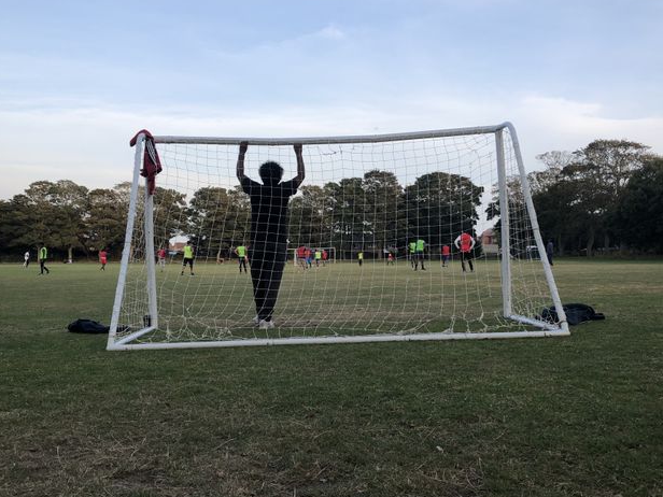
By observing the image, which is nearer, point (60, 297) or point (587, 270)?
point (60, 297)

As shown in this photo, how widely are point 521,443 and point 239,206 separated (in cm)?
574

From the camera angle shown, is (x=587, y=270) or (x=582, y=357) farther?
(x=587, y=270)

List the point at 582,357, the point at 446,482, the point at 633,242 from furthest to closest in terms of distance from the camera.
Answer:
the point at 633,242, the point at 582,357, the point at 446,482

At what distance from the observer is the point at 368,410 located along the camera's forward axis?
3.28 m

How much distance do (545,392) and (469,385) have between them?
19.8 inches

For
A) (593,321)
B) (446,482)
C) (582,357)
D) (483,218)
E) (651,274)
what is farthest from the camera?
(651,274)

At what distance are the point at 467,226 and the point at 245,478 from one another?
8.66 metres

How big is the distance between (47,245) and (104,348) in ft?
220

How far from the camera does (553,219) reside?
209 ft

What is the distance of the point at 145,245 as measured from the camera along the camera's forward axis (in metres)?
6.88

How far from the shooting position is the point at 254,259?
6.82 meters

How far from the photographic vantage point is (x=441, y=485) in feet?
7.50

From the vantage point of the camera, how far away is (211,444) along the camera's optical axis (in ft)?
9.09

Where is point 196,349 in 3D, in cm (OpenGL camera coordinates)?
(-140, -104, -544)

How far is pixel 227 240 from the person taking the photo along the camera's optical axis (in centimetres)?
985

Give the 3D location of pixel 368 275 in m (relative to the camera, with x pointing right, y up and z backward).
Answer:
(1.24, -0.92, -17.63)

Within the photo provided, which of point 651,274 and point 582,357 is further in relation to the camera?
point 651,274

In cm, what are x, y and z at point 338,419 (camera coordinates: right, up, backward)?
(4, -101, -312)

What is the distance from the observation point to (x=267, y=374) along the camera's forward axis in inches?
166

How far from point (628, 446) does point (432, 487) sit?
3.67ft

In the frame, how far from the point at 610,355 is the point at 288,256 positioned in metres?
5.52

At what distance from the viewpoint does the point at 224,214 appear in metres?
8.51
